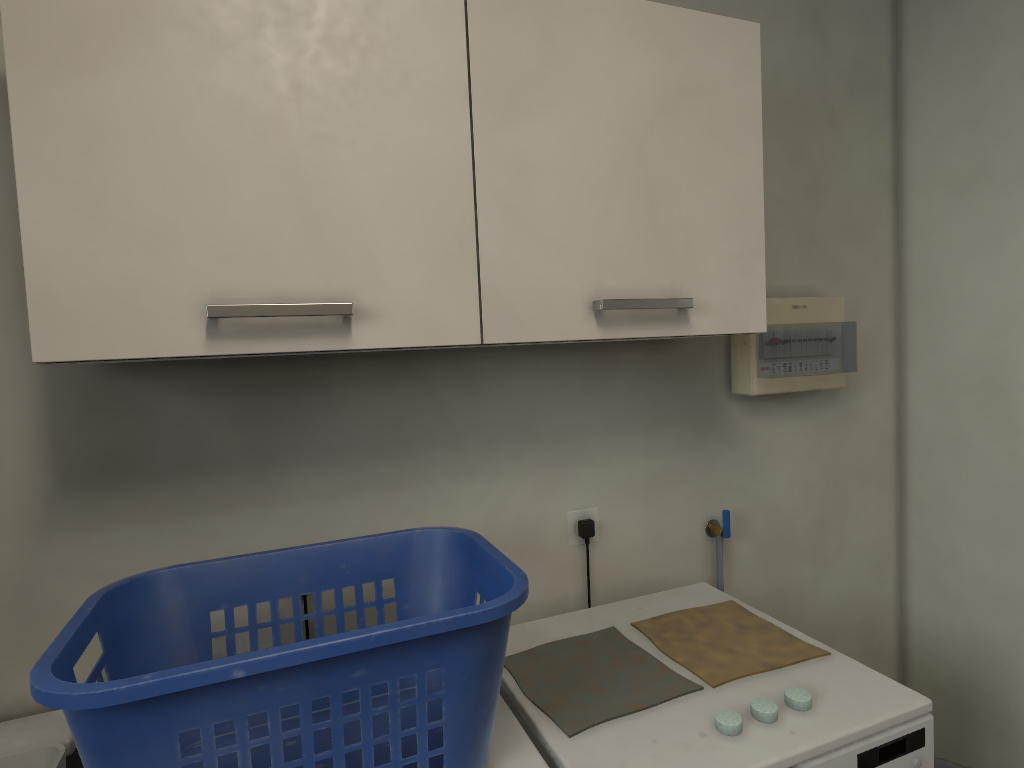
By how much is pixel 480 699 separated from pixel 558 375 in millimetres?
733

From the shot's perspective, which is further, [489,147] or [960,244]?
[960,244]

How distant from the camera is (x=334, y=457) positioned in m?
1.18

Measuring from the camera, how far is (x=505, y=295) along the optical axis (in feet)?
3.22

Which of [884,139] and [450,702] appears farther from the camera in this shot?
[884,139]

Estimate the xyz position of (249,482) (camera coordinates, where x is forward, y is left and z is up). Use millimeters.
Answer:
(1127, 495, -186)

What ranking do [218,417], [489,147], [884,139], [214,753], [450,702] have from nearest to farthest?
[214,753]
[450,702]
[489,147]
[218,417]
[884,139]

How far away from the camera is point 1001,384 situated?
1.52m

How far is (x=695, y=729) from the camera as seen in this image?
2.978 ft

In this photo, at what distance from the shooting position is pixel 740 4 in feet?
4.94

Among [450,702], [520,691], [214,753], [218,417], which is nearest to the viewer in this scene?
[214,753]

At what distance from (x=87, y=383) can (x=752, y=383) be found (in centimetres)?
139.4

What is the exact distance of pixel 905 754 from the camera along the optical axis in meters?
0.93

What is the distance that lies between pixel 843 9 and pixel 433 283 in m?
1.52

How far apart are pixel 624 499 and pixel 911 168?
1269 millimetres

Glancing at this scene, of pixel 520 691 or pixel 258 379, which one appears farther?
pixel 258 379

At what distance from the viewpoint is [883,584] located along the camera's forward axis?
5.829ft

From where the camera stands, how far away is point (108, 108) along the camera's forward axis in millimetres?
771

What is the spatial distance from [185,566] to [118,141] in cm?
62.8

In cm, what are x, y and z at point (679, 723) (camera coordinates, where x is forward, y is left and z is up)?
(92.4, -25.9, -52.5)

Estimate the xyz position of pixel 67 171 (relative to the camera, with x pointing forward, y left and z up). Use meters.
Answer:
(0.757, 0.564, 0.269)

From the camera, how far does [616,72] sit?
1042 millimetres

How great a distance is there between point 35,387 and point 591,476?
108.2 cm
